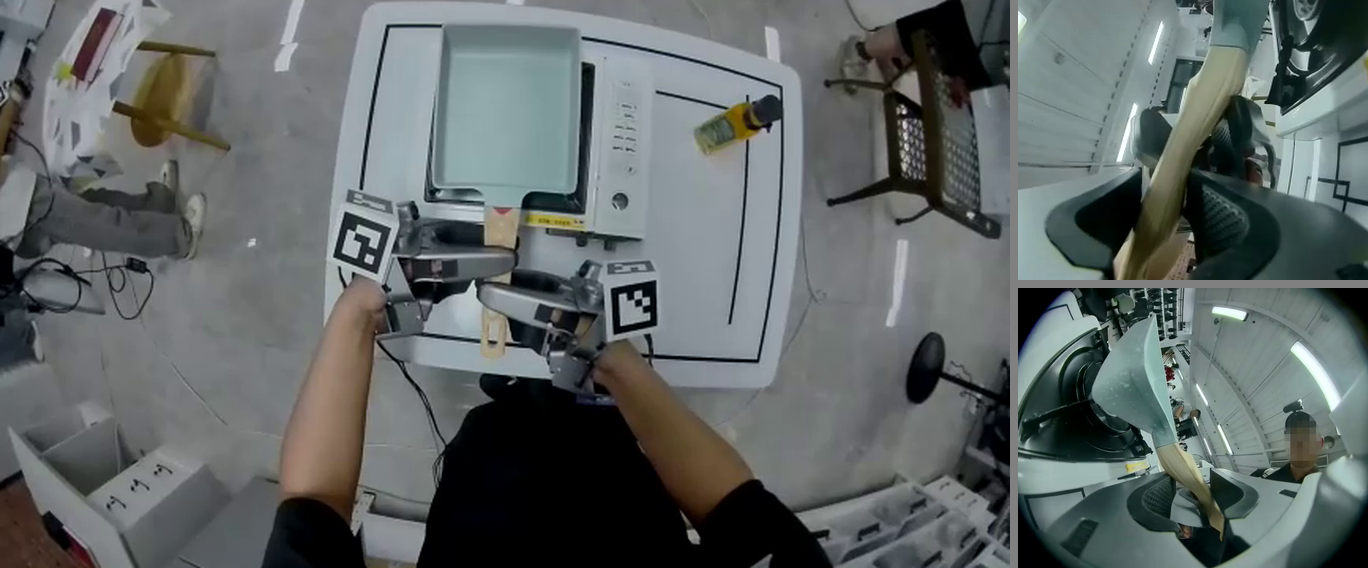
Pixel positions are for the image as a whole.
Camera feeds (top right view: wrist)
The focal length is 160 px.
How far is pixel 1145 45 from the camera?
10.529 ft

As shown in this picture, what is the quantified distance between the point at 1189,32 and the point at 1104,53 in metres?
2.895

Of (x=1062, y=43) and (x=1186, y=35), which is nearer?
(x=1062, y=43)

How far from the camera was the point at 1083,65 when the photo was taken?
1.875 metres

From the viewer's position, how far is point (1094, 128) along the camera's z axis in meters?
2.624

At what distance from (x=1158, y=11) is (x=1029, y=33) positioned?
3.539 m

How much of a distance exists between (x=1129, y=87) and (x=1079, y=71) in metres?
1.247

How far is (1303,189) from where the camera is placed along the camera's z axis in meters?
0.298

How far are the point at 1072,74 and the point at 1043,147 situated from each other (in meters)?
1.119

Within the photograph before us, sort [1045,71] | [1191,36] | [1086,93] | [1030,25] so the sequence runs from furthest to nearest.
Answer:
1. [1191,36]
2. [1086,93]
3. [1045,71]
4. [1030,25]

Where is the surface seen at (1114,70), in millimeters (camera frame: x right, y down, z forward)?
(-1541, -1323, 2690)

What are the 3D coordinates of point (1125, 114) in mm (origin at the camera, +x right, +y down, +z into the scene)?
(-1457, -497, 3250)

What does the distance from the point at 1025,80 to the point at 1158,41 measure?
3.187 metres

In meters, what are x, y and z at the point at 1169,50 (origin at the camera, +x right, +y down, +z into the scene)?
(-0.666, -2.639, 4.182)

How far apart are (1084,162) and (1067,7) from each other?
101.05 inches

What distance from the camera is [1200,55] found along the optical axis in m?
4.343

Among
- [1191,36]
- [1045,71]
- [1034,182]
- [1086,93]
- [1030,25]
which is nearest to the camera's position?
[1030,25]

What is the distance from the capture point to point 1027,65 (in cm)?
106.3

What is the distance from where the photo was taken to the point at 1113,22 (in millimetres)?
2113

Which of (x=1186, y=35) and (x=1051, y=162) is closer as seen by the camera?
(x=1051, y=162)

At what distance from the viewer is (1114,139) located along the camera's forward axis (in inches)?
121.23

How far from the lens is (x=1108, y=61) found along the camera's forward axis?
2.416m

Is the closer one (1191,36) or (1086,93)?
(1086,93)
